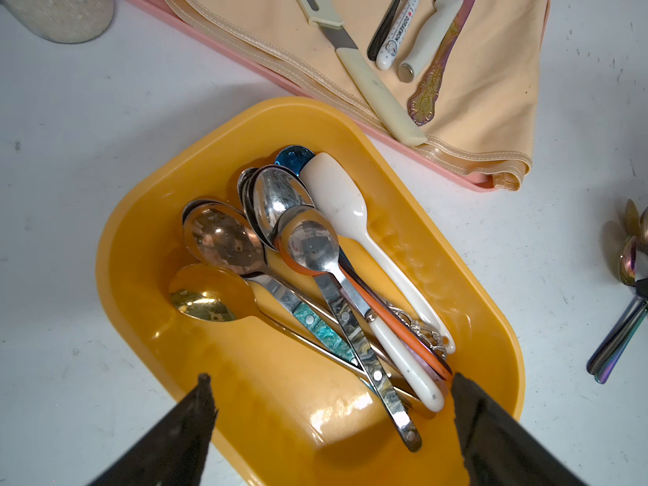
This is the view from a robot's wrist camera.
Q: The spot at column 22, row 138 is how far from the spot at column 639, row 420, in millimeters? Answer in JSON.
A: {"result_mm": 592}
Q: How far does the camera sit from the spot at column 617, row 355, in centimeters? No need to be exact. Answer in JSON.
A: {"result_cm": 27}
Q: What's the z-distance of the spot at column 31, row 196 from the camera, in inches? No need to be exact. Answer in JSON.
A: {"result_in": 7}
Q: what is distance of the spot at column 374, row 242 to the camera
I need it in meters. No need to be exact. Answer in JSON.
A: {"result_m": 0.21}
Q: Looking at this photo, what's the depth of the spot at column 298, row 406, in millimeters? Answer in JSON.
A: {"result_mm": 204}
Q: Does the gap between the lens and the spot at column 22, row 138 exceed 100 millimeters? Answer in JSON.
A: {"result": true}
